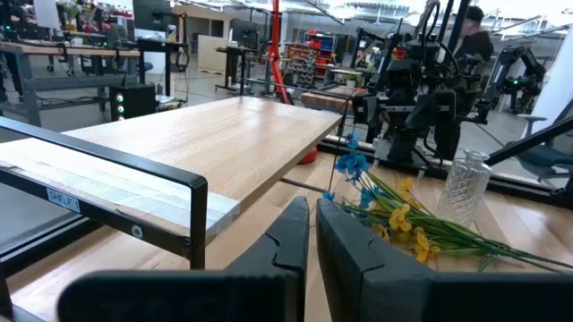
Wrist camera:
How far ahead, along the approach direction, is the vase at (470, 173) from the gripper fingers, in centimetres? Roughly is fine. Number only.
32
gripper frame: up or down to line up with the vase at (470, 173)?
down
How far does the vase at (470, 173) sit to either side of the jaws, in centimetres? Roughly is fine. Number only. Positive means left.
-27
